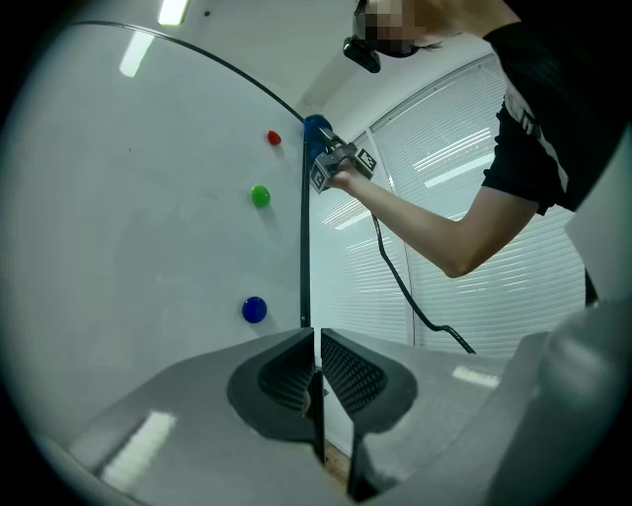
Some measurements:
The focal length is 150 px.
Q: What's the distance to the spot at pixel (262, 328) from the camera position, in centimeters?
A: ~17.3 centimeters
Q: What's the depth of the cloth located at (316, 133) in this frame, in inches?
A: ~11.7 inches
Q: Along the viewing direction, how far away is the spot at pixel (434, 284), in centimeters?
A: ~51.9 centimeters
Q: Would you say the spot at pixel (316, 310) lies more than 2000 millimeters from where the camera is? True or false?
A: false
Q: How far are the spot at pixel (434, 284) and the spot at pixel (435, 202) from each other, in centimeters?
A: ~36.4 centimeters
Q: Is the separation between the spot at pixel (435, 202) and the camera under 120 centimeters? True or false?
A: true
